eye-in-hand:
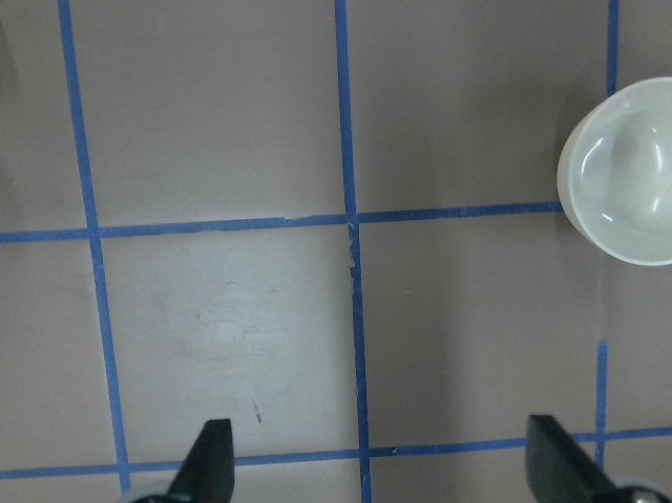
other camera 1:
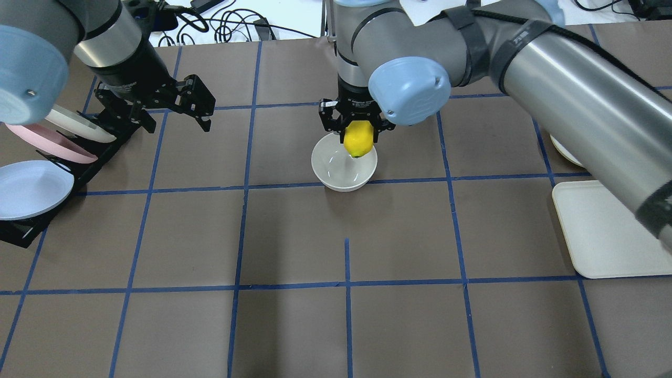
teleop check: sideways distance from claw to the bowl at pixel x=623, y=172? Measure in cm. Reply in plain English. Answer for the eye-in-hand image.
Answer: Maybe 25.1 cm to the right.
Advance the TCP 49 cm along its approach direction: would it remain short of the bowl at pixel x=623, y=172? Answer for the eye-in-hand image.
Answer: no
